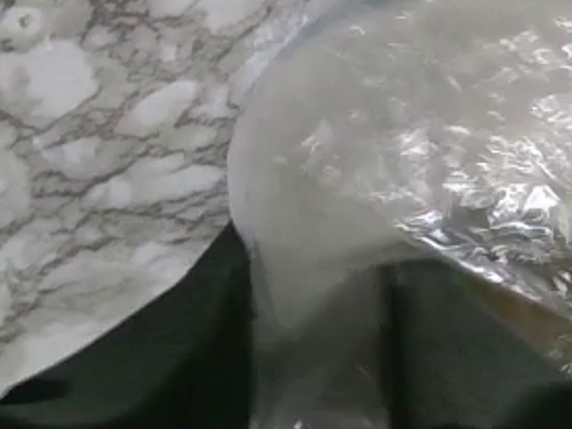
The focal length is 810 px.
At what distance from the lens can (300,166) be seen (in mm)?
121

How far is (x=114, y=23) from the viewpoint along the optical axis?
0.231 meters

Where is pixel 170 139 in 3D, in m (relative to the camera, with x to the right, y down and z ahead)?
(-0.033, -0.022, 0.238)

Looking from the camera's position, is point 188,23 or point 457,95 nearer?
point 457,95

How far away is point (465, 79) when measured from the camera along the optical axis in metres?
0.115

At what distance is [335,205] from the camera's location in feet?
0.398

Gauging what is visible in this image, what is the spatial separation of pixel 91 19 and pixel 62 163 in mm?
43

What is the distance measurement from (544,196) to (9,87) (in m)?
0.172

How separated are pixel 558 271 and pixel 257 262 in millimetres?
46

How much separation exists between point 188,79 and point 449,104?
13.0 cm

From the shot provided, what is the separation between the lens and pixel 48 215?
247 mm

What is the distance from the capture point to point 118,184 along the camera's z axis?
0.243 metres

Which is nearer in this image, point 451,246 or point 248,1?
point 451,246

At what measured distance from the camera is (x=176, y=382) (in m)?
0.079

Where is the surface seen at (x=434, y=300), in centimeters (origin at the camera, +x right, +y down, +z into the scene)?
(1.9, 1.1, 10.1)

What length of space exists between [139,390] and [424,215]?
0.187ft

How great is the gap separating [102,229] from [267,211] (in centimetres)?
13.4

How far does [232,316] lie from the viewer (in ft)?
0.349

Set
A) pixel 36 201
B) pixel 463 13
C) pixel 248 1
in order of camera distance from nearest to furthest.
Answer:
pixel 463 13
pixel 248 1
pixel 36 201

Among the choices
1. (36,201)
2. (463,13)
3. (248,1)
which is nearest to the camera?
(463,13)

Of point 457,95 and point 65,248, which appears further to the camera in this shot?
point 65,248

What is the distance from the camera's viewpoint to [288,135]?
0.398 ft

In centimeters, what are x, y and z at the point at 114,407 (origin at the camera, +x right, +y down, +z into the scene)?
(-1.4, 1.6, 7.0)
